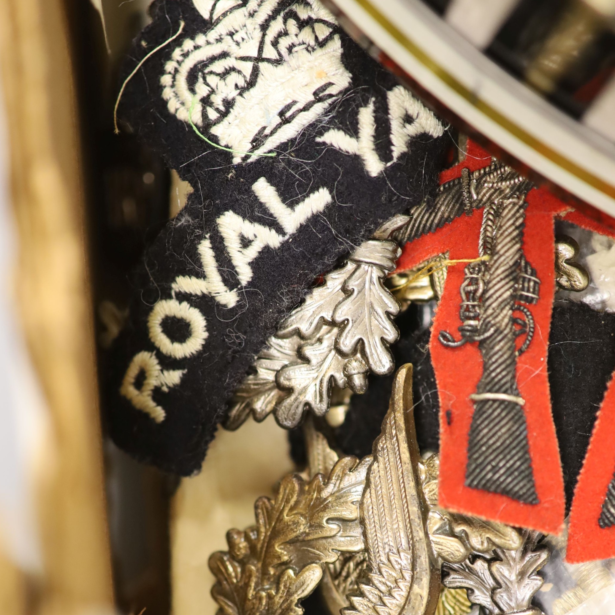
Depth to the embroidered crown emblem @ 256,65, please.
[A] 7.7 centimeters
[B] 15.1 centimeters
B
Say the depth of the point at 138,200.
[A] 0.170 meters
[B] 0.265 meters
A
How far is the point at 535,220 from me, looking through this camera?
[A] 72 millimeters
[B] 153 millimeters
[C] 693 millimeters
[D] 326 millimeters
B
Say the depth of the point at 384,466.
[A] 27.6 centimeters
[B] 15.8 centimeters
B
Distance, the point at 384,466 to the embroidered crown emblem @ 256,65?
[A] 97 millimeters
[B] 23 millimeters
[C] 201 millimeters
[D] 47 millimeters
D
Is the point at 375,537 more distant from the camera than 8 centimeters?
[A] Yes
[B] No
A
